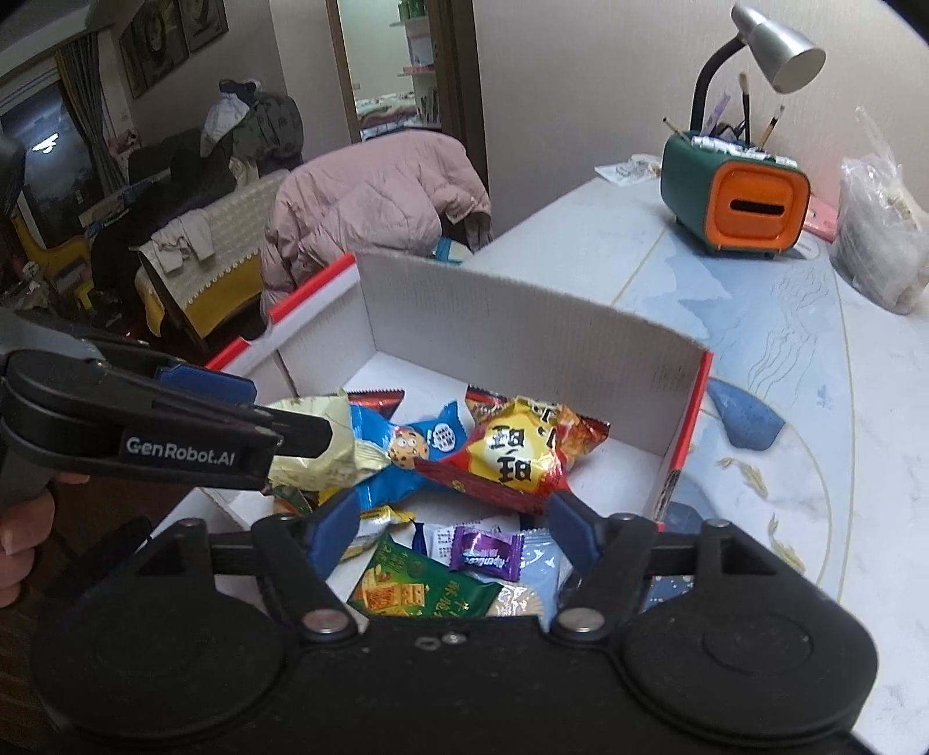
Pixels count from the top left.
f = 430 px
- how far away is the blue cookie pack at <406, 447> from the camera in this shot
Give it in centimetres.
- It's 26.3 centimetres away.
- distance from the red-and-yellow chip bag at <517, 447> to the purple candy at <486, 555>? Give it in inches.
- 2.5 inches
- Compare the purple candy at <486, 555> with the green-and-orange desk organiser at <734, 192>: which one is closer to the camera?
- I'd say the purple candy.
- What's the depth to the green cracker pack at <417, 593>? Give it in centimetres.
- The green cracker pack at <417, 593> sits about 21.7 centimetres away.
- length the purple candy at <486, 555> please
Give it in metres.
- I'd guess 0.038 metres.
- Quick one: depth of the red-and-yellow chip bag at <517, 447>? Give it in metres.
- That's 0.241 metres.
